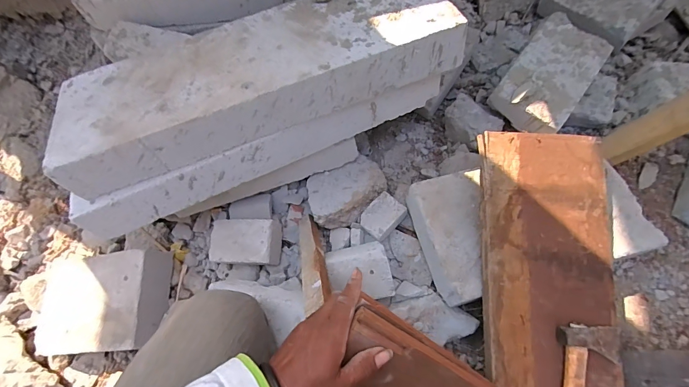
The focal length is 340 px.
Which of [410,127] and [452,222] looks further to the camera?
[410,127]

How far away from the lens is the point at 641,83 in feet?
2.438

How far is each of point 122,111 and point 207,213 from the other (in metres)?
0.260

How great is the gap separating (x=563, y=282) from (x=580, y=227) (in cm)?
8.6

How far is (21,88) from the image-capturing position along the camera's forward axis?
2.819 feet

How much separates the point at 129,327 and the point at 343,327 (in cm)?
41.8

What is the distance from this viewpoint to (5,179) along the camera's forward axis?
788mm

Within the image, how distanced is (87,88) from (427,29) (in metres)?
0.531

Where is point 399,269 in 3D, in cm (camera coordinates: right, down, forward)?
(9.8, 13.7, 61.0)

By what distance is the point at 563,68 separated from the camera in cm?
61.4

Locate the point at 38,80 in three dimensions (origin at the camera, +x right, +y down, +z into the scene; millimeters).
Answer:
(-793, -294, 886)

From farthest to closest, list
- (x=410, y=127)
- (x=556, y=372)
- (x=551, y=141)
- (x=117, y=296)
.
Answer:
(x=410, y=127) → (x=117, y=296) → (x=551, y=141) → (x=556, y=372)

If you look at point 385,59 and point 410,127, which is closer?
point 385,59

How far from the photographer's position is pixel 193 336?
382 millimetres

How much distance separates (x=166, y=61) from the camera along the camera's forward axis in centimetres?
54.2

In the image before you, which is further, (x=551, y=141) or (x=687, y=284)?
(x=687, y=284)

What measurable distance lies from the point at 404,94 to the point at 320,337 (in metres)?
0.394

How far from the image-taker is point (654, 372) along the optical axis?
0.485m

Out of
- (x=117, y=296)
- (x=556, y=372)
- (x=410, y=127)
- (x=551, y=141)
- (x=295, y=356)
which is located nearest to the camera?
(x=295, y=356)

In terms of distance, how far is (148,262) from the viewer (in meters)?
0.655

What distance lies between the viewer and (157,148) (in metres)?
0.478

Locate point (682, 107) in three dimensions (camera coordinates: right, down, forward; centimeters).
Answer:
(52.8, -13.5, 53.5)

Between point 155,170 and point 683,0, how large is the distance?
129.9 centimetres
